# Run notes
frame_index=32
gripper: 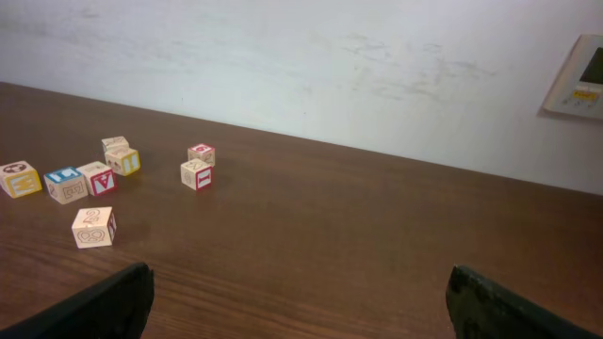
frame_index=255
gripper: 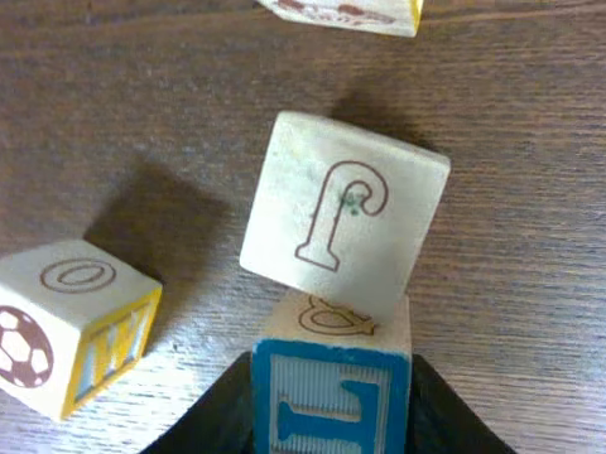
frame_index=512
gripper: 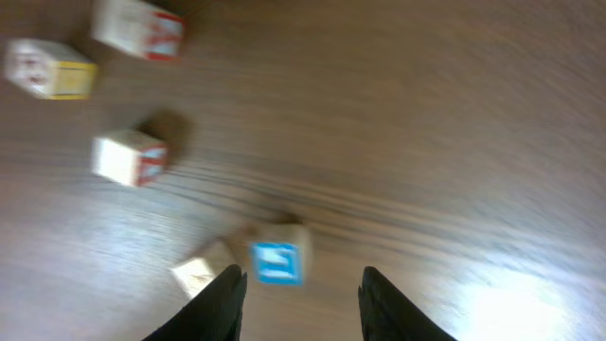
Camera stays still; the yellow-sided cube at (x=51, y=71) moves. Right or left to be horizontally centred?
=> right
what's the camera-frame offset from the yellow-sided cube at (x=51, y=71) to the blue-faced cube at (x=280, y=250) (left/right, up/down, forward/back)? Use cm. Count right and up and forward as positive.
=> (+15.8, -11.9, -1.2)
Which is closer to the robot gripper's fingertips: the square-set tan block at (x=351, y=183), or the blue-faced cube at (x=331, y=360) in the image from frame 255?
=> blue-faced cube
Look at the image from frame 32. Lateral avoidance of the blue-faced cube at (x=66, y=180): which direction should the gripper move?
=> right
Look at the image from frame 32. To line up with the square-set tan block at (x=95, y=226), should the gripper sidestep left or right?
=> left
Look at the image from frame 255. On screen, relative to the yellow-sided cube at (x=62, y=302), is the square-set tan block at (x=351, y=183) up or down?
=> up
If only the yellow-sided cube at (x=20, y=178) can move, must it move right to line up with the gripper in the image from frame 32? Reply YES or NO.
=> YES
